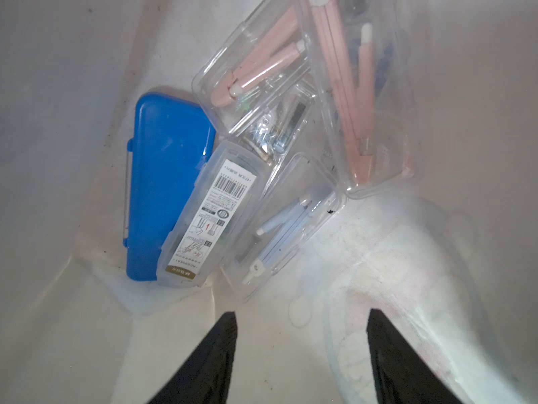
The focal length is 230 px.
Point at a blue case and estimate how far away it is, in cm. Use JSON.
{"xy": [171, 143], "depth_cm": 15.5}
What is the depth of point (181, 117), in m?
0.151
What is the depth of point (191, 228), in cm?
16.6
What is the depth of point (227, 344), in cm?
8.7
